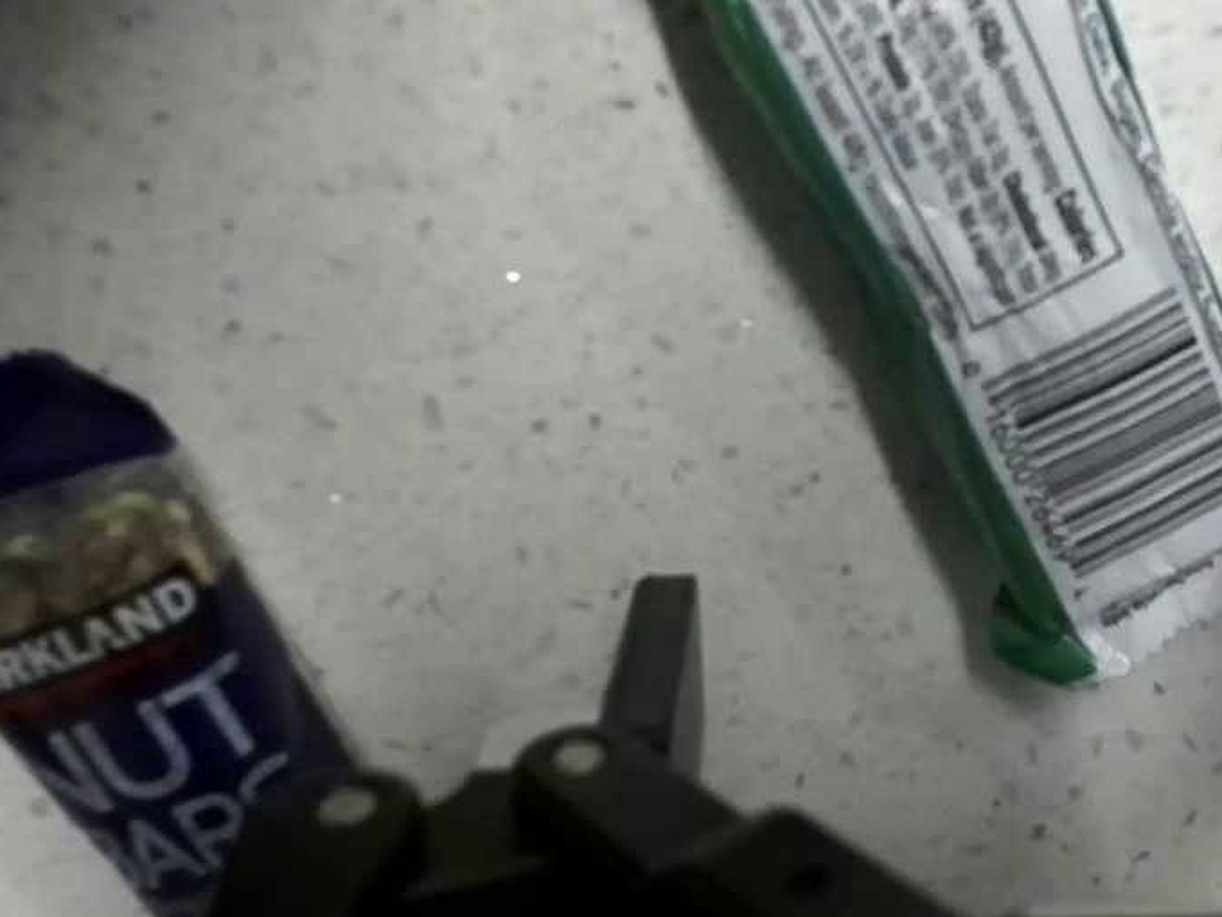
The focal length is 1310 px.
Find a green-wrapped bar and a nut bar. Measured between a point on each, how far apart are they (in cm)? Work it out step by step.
Green-wrapped bar: pixel (983, 274), depth: about 14.7 cm
Nut bar: pixel (94, 635), depth: about 15.0 cm
Gap across the image: about 10.9 cm
Depth gap = 15.0 - 14.7 = 0.3 cm
Distance = sqrt(gap across the image^2 + depth gap^2) = sqrt(10.9^2 + 0.3^2) = 10.9 cm
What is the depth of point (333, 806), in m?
0.107
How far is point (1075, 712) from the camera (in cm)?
20.5
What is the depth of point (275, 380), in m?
0.163
